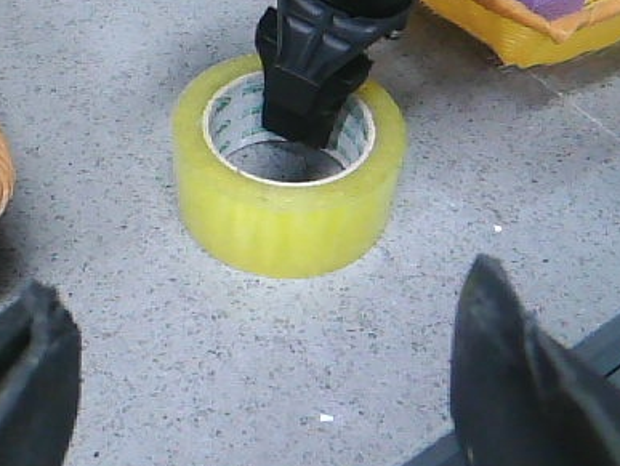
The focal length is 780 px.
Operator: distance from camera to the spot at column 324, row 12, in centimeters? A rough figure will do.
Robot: about 32 centimeters
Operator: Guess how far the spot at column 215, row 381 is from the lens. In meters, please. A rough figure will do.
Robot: about 0.33 meters
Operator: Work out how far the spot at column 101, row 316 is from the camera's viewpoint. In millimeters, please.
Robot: about 348 millimeters
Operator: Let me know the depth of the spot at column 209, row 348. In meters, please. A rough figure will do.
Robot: about 0.34 meters
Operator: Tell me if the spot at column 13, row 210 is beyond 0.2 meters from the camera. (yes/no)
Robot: yes
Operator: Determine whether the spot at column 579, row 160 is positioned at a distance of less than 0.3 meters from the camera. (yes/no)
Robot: no
